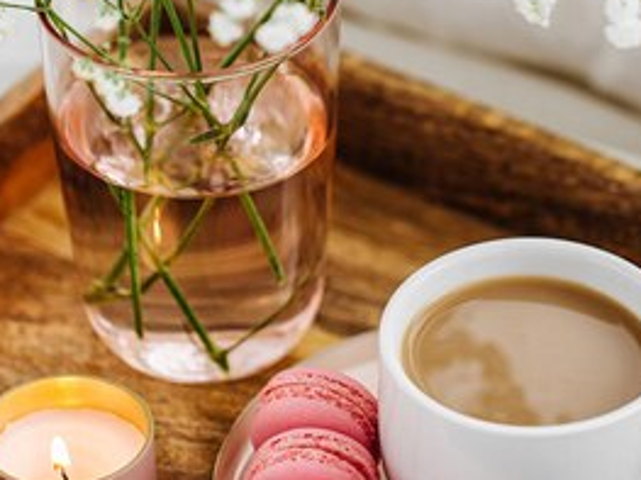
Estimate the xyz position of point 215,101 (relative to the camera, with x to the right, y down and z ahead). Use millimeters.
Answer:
(-41, -54, 756)

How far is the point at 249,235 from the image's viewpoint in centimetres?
80

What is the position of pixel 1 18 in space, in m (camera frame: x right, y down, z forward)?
(-0.11, -0.08, 0.68)

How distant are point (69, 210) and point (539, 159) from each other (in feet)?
0.74

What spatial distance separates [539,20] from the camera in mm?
626

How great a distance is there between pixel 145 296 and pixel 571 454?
237mm

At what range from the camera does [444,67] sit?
1023 millimetres

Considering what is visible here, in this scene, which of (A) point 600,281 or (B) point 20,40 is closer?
(A) point 600,281

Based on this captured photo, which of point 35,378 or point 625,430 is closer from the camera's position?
point 625,430

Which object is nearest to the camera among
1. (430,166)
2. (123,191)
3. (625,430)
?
(625,430)

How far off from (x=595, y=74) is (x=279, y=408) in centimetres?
32

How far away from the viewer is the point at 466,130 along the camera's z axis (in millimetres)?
937

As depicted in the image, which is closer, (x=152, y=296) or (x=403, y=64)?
(x=152, y=296)

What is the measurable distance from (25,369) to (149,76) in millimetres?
206

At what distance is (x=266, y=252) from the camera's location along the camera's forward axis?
2.65 feet

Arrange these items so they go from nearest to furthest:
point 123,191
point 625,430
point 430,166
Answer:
point 625,430
point 123,191
point 430,166

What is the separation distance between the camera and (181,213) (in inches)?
31.1

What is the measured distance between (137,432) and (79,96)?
0.47ft

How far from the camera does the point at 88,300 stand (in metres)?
0.85

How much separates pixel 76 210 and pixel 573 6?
278 millimetres

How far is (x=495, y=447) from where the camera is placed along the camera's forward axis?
2.16 feet

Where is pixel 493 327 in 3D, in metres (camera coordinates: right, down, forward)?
(0.06, 0.03, 0.72)

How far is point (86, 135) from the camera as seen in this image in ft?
2.65
